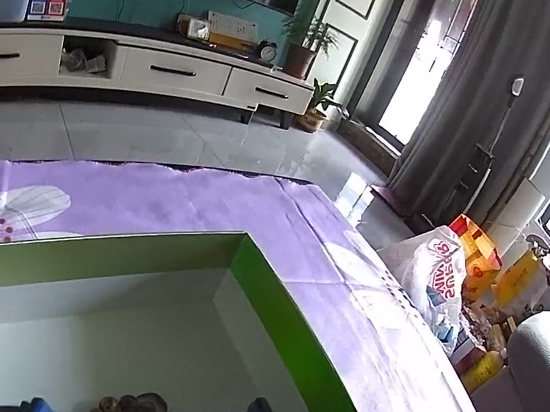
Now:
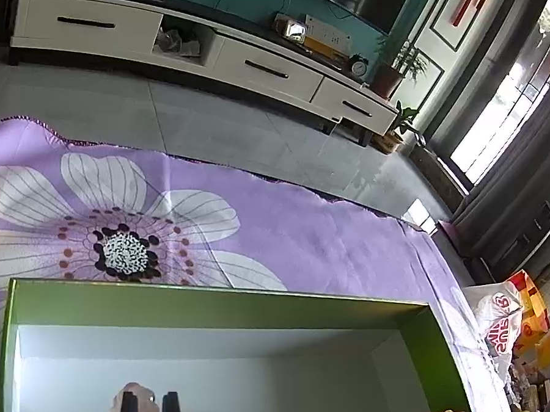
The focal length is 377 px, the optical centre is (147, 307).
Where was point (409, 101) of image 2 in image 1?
[326, 76]
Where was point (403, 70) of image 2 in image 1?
[314, 47]
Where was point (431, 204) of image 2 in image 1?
[366, 173]
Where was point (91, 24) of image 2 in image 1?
out of view
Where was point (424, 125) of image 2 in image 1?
[346, 97]
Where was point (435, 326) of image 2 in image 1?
[258, 252]
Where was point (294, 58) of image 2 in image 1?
[199, 54]
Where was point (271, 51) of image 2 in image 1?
[174, 52]
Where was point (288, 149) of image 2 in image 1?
[204, 144]
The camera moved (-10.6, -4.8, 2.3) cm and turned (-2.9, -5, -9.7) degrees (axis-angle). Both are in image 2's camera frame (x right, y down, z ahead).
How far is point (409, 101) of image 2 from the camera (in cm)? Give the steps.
Same point in image 1: (326, 76)
Lens distortion: too large to triangulate
Depth by eye ≈ 172.6 cm
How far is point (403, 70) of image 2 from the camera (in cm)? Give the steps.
Same point in image 1: (314, 47)
Lens distortion: too large to triangulate
Depth by eye ≈ 153.4 cm
